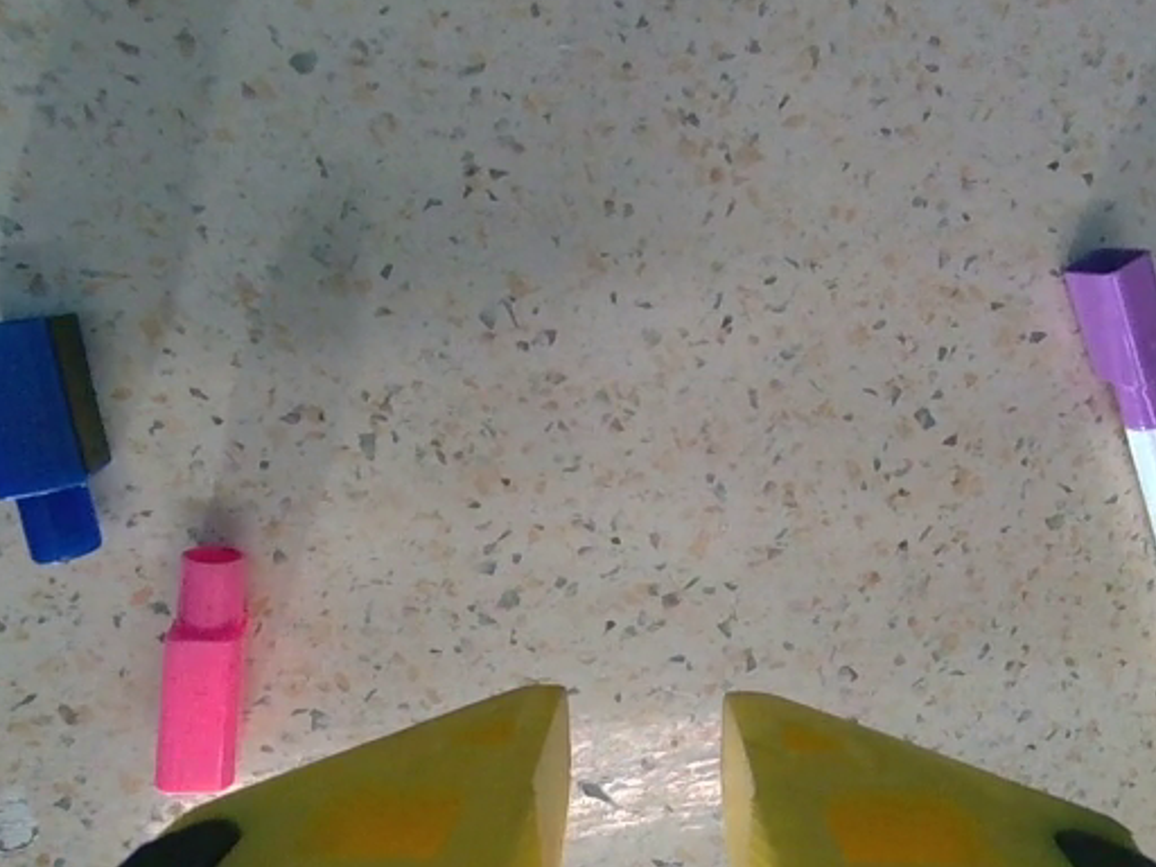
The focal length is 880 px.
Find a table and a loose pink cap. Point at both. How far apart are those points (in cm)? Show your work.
Table: at (658, 213), depth ≈ 14.4 cm
Loose pink cap: at (204, 642), depth ≈ 12.5 cm
Difference in the image plane ≈ 9.3 cm
Depth difference = 14.4 - 12.5 = 1.9 cm
Straight-line distance = sqrt(difference in the image plane^2 + depth difference^2) = sqrt(9.3^2 + 1.9^2) = 9.5 cm
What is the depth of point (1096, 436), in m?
0.178
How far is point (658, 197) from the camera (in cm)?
14.4
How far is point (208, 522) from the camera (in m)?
0.134
